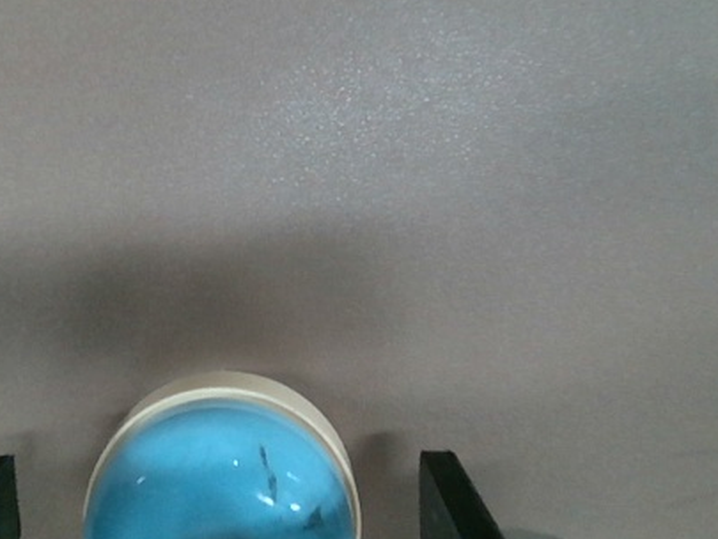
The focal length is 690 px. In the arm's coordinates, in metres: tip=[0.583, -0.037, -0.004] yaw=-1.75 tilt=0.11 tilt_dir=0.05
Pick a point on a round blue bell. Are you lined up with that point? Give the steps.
Round blue bell: at (224, 518)
Spot straight below the gripper: (217, 467)
Offset right in the image ≈ 0.005 m
Offset up in the image ≈ 0.002 m
Image right, in the arm's axes = (cos(yaw), sin(yaw)) = (cos(-1.75), sin(-1.75)) = (-0.178, -0.984)
Image up, in the arm's axes = (-sin(yaw), cos(yaw)) = (0.984, -0.178)
Move = offset right × image right + offset up × image up = 0.005 × (-0.178, -0.984) + 0.002 × (0.984, -0.178) = (0.001, -0.005) m
Goal = tip + move = (0.583, -0.037) + (0.001, -0.005) = (0.584, -0.042) m
Length of the move = √(0.001² + (-0.005)²) = 0.005 m
Lined up (within 0.02 m)? 0.005 < 0.02, so yes
